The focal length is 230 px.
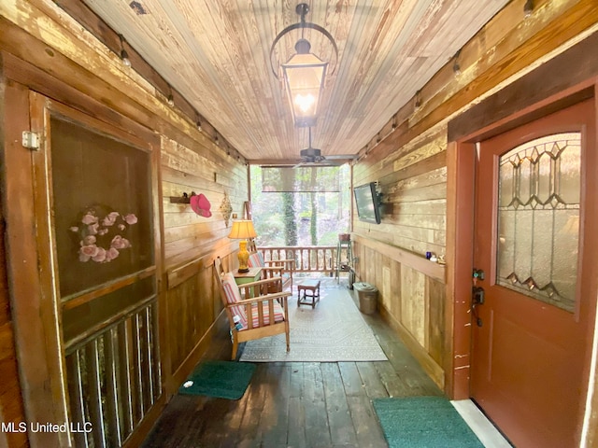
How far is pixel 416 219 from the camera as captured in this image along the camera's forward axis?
2.31 m

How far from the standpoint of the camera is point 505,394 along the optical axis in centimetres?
147

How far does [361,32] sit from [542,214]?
1.43 m

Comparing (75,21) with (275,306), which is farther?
(275,306)

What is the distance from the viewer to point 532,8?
1094 millimetres

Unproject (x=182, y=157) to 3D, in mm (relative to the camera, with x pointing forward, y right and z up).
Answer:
(2205, -1113, 639)

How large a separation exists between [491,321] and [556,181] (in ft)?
3.19

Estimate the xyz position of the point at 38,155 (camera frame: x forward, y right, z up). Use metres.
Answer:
(0.93, -1.05, 0.28)

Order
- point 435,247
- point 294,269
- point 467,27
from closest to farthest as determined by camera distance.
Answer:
point 467,27 → point 435,247 → point 294,269

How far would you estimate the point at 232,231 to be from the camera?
320 cm

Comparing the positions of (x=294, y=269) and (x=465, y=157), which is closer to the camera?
(x=465, y=157)

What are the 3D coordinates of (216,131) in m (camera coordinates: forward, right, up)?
(3.04, -1.09, 1.23)

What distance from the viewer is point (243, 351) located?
2.55 metres

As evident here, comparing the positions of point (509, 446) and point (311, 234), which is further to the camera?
point (311, 234)

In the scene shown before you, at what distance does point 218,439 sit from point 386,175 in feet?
10.2

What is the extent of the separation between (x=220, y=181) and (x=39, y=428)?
2.76 m

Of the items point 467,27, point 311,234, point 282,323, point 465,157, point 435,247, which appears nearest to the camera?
point 467,27

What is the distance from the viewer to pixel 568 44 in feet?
3.23

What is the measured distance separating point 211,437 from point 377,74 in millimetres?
2859

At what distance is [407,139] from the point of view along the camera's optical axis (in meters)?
2.45

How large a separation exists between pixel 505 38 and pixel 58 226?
2.45m

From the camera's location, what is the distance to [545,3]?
41.7 inches

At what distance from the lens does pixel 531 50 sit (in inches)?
44.7
